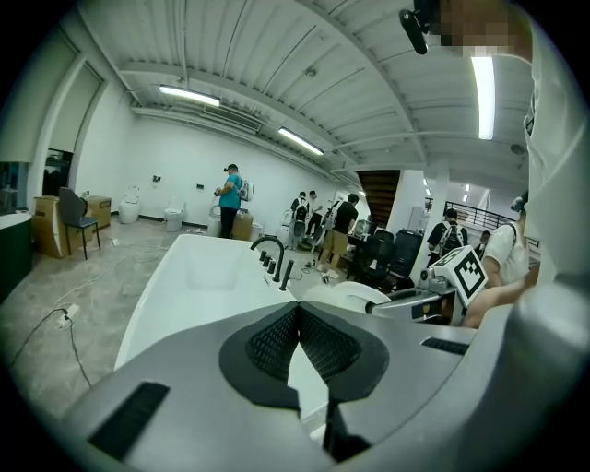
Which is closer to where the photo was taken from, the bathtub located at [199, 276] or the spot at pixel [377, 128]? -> the bathtub located at [199, 276]
